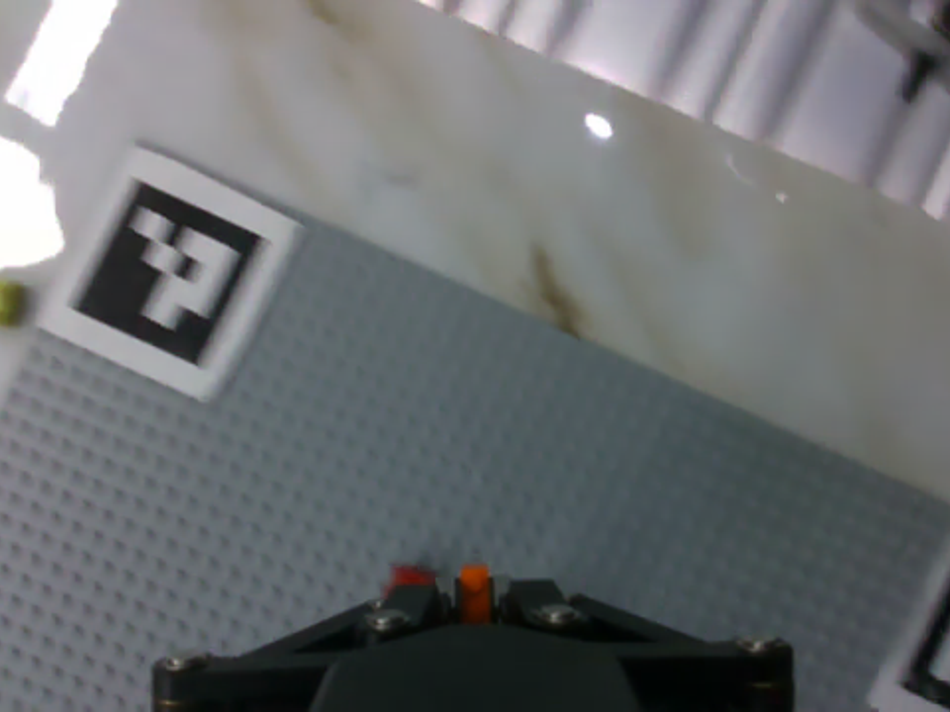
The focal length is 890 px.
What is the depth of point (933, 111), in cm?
31.0
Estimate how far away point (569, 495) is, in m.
0.304
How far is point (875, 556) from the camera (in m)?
0.300
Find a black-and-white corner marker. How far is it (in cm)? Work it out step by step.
Location: (169, 283)
Edge pixels: (125, 366), (217, 182)
Span in the image = √((217 - 125)² + (366 - 182)²) = 206 px
Physical span ≈ 7.1 cm
Distance from the camera = focal length × physical span / span in the image = 890 × 7.1 / 206 = 30.7 cm
